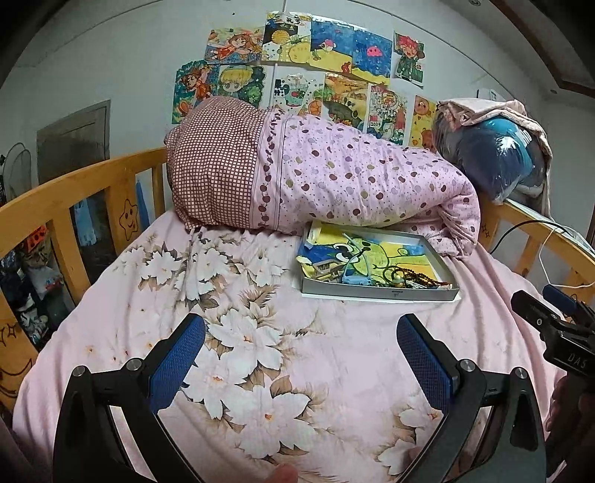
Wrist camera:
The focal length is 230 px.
camera to the surface at 298,298 distance pls Answer: ~39.9 cm
Pick the nearer of the surface at 126,264 and the surface at 116,314. Answer: The surface at 116,314
Compute the depth of the surface at 356,287 in camera coordinates. Answer: ~40.6 cm
Work out which of the surface at 272,171 and the surface at 442,315 is closer to the camera. Answer: The surface at 442,315
